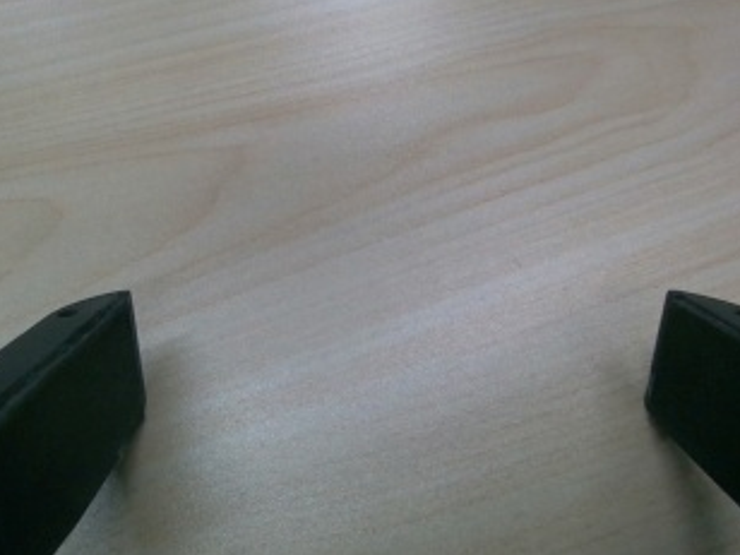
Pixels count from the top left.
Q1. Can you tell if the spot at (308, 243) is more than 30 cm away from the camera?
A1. No.

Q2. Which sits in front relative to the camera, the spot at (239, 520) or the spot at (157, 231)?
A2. The spot at (239, 520).

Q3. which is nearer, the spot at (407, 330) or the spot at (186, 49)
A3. The spot at (407, 330).

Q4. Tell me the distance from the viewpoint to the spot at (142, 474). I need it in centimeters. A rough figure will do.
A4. 10 cm.

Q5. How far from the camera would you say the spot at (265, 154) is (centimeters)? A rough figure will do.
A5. 14 cm.

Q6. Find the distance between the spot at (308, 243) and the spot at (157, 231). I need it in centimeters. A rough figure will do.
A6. 4 cm.

